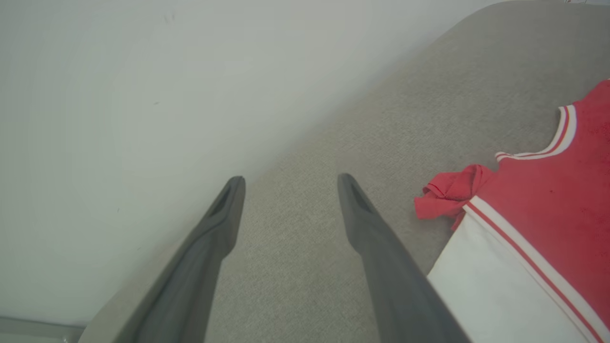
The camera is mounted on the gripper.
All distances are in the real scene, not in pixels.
distance from the point at 549,87 to the point at 107,114 is roughly 67.6 cm
Comparing how far the point at 326,136 and the point at 330,103 are from the camera, the nearer is the point at 326,136.
Measured from the camera, the point at 549,87 is 31.4 cm away.
The distance from the camera to the point at 79,279 is 48.3 cm.
In this image, the depth of the point at 121,253 is roughly 50.7 cm.
The estimated distance from the point at 326,136 to the point at 121,253 is 51.9 cm.
Straight-line distance, the point at 525,30 to the point at 330,103: 40.7 cm.
